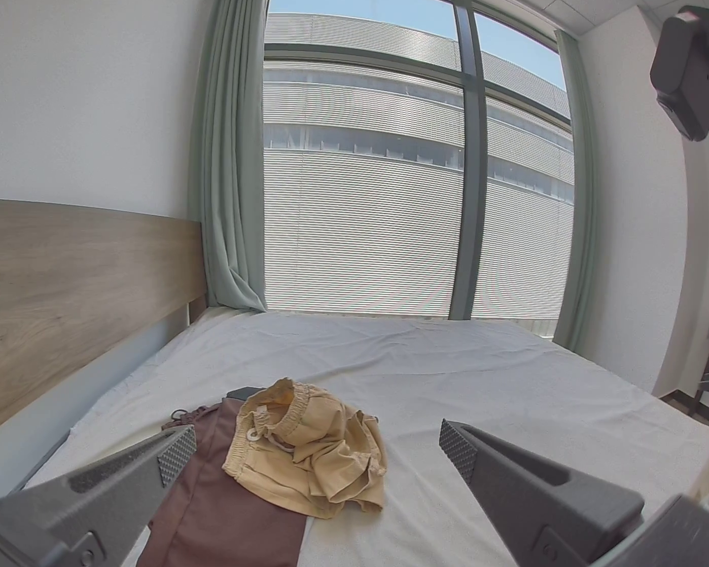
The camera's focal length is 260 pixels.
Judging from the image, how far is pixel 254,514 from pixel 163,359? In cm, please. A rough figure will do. About 67 cm.
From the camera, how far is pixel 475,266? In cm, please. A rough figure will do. About 166 cm.
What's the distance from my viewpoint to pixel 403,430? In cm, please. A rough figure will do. About 57 cm.
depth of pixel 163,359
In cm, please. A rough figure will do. About 71 cm.
